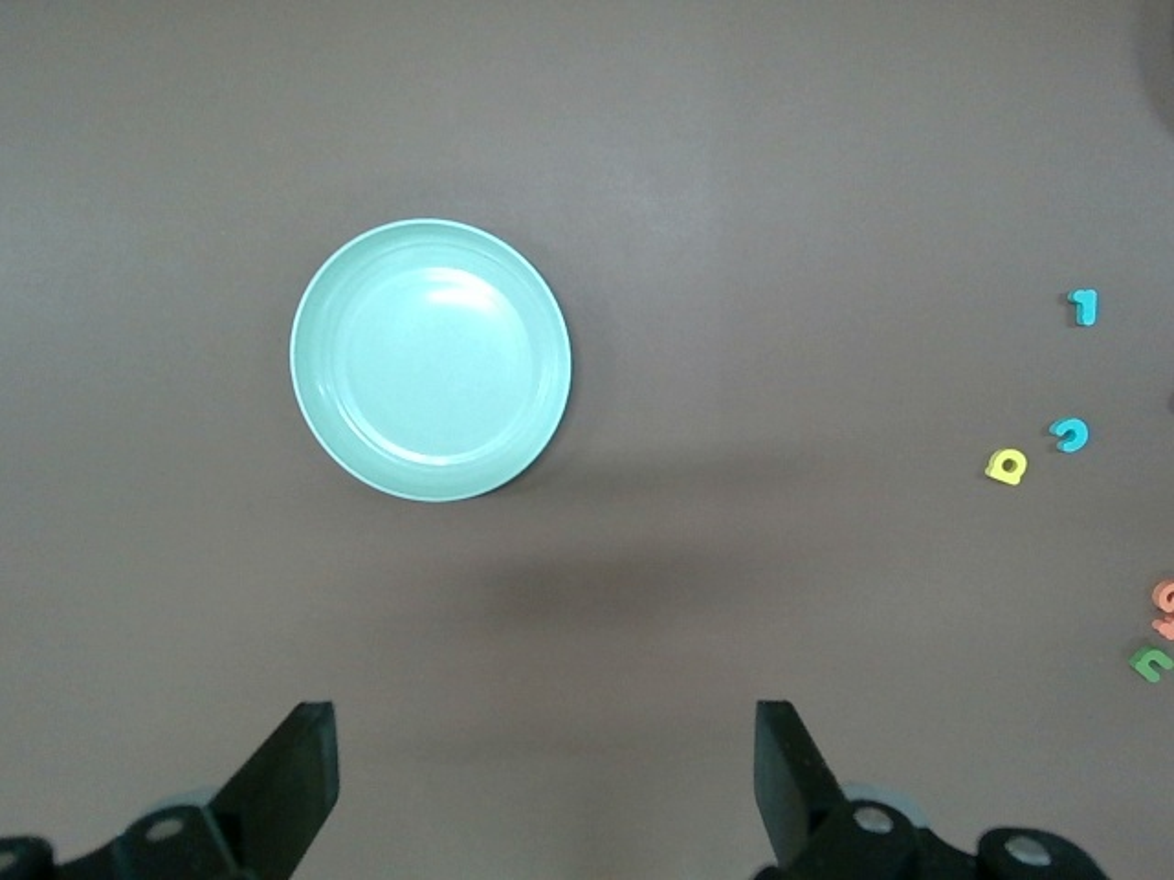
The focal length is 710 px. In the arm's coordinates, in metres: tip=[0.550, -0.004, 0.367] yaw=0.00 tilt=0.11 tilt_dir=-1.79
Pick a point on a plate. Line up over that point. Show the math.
Plate: at (430, 347)
Spot straight below the gripper: (590, 432)
Offset right in the image ~ -0.115 m
Offset up in the image ~ 0.065 m
Image right, in the arm's axes = (cos(yaw), sin(yaw)) = (cos(0.00), sin(0.00)) = (1.000, 0.000)
Image up, in the arm's axes = (-sin(yaw), cos(yaw)) = (0.000, 1.000)
Move = offset right * image right + offset up * image up = -0.115 * (1.000, 0.000) + 0.065 * (0.000, 1.000) = (-0.115, 0.065) m
New position = tip + move = (0.550, -0.004) + (-0.115, 0.065) = (0.435, 0.061) m
Distance to move = sqrt((-0.115)**2 + 0.065**2) = 0.132 m
Lined up before the move (within 0.02 m)? 0.132 >= 0.02, so no
